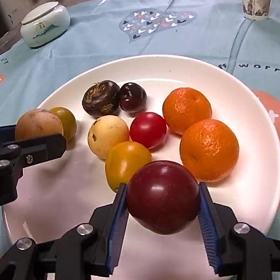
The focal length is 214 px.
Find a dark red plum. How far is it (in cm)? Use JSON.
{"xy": [163, 196], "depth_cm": 9.5}
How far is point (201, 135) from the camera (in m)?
0.148
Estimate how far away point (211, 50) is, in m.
0.295
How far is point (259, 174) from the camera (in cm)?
15.0
